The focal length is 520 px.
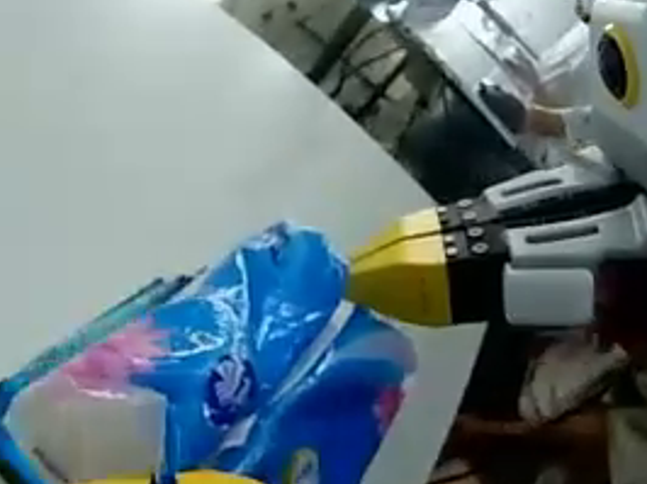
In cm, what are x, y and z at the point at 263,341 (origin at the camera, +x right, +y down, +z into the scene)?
(-1.6, 2.7, 13.8)

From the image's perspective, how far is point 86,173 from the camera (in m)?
0.341

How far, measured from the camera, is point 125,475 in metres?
0.098

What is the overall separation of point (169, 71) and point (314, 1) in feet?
7.398

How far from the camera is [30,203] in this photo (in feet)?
0.976

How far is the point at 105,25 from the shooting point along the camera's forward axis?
0.467 metres

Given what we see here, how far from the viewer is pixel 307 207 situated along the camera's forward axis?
47.0 centimetres

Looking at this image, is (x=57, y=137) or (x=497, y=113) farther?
(x=497, y=113)

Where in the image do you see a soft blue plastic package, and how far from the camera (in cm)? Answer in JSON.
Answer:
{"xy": [224, 370], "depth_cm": 12.0}

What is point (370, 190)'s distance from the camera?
0.557 metres

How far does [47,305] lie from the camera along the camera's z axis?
266mm

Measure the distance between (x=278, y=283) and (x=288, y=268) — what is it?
0.010 m

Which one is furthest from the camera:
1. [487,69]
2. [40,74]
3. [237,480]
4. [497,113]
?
[487,69]

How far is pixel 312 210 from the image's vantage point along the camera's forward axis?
18.57 inches

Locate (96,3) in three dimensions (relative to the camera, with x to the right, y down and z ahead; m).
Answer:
(-0.236, -0.269, 0.485)

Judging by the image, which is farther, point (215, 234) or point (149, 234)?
point (215, 234)

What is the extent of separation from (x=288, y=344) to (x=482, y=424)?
2.551 feet

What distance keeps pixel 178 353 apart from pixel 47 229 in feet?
0.754
